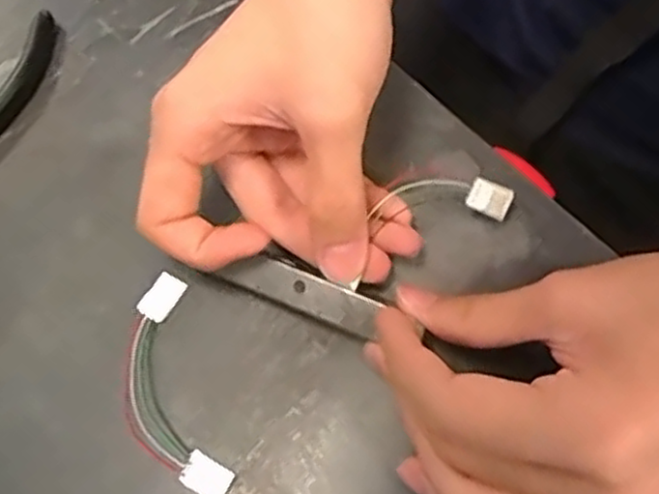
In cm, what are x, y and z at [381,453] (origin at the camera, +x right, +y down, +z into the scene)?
(1.9, 7.3, 27.2)

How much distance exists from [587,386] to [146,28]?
25.7cm

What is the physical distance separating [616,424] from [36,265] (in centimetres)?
22.9

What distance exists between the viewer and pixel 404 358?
23.6cm

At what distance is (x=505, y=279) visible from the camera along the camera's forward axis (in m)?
0.290

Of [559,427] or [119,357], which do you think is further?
[119,357]

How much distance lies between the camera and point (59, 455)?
0.286 metres

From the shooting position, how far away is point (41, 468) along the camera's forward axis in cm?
28.5

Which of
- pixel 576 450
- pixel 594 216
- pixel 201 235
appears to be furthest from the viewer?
pixel 594 216

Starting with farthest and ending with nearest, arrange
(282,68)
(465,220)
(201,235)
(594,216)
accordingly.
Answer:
(594,216) > (465,220) > (201,235) > (282,68)

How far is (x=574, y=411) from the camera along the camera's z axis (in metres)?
0.204

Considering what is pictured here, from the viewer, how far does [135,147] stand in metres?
0.328

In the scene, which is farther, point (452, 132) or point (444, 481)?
point (452, 132)

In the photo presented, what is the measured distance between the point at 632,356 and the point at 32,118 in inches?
10.69

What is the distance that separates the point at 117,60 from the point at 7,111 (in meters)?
0.053

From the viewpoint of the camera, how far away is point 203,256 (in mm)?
269

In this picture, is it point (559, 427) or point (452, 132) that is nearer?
point (559, 427)

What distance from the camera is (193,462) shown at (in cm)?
27.5

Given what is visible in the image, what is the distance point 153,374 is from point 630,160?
289 mm

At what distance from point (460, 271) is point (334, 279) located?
52 mm

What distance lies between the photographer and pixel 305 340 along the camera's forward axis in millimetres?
291

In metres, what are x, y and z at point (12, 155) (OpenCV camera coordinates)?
(-0.139, -0.041, 0.335)

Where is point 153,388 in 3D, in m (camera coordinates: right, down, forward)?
(-0.065, 0.052, 0.291)
